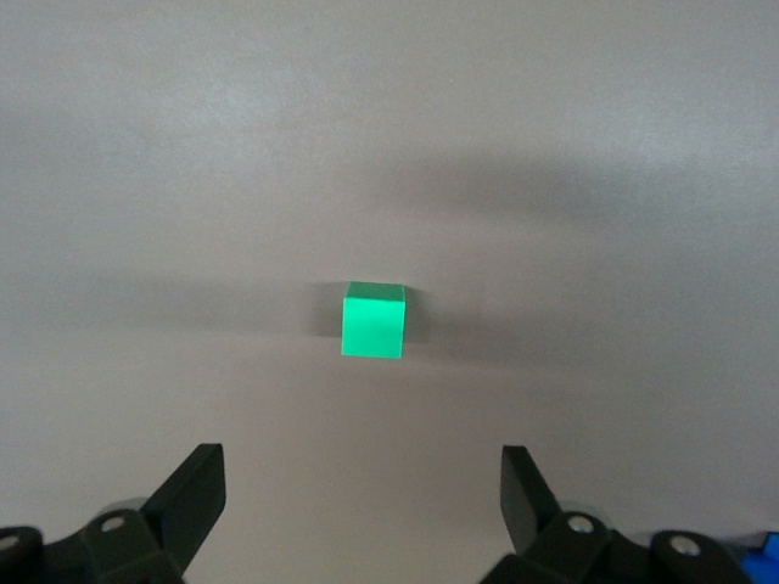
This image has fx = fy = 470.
The real-world width of the green cube at pixel x=374, y=307 is close to 3.3 centimeters.
Looking through the camera, the green cube at pixel x=374, y=307 is about 26.1 centimeters away.
